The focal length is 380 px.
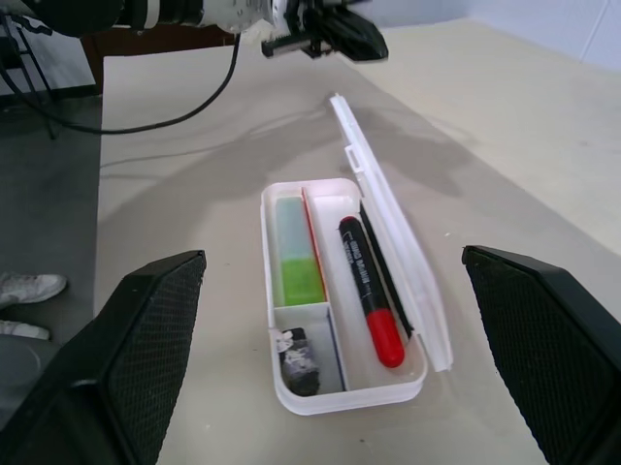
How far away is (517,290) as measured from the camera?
0.253ft

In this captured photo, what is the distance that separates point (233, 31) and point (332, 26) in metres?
0.092

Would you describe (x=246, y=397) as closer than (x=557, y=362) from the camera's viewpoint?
No

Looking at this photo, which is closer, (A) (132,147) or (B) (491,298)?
(B) (491,298)

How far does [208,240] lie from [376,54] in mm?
204

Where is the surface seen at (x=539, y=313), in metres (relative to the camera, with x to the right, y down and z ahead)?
(0.043, 0.015, 0.070)

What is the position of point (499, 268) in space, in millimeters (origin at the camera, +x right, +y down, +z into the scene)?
(43, 8, 85)

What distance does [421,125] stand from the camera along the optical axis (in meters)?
0.478

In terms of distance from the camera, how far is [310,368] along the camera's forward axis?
208 millimetres

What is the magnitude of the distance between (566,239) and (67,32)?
416 millimetres

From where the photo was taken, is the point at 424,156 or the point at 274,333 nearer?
the point at 274,333

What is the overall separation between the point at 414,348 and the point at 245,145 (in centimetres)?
29.4

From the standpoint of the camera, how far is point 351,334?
247 millimetres

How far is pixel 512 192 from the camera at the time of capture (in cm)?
37.3

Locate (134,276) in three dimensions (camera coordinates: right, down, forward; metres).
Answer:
(-0.033, 0.009, 0.074)

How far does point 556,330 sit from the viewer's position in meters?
0.066

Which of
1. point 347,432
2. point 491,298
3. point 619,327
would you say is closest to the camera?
point 619,327

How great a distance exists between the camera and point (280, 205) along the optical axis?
344mm

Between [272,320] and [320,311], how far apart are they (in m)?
0.032

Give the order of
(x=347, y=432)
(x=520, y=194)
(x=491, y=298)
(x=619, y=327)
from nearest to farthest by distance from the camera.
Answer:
(x=619, y=327) → (x=491, y=298) → (x=347, y=432) → (x=520, y=194)

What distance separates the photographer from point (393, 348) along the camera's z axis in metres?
0.221

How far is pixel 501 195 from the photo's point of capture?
37.0 centimetres

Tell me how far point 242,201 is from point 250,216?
0.022 meters
